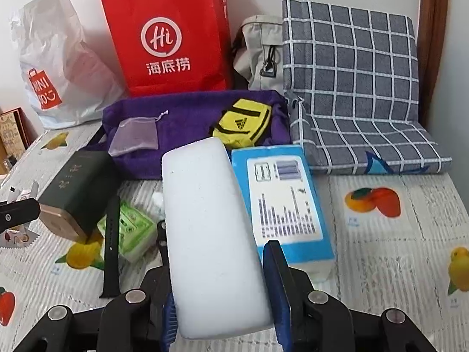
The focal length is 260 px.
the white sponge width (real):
3 cm.
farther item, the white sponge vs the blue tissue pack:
The blue tissue pack.
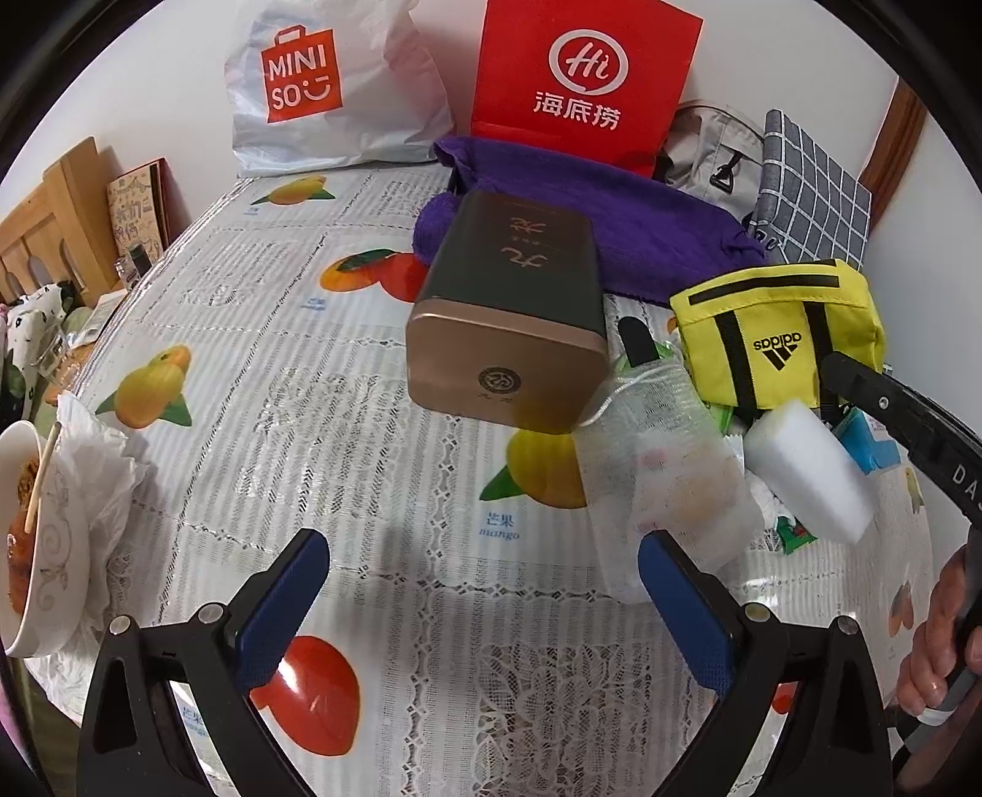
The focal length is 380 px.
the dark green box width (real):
7 cm.
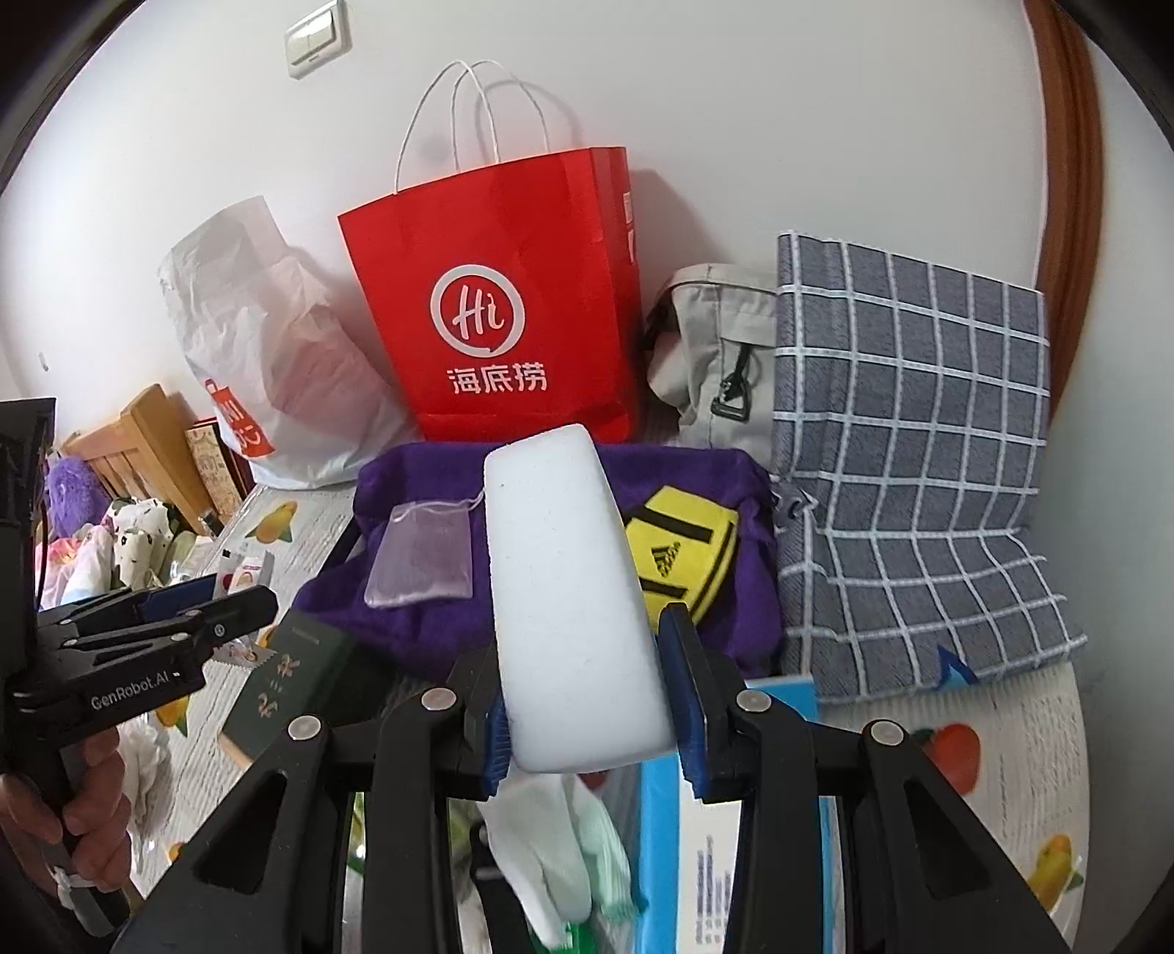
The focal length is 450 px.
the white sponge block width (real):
3 cm.
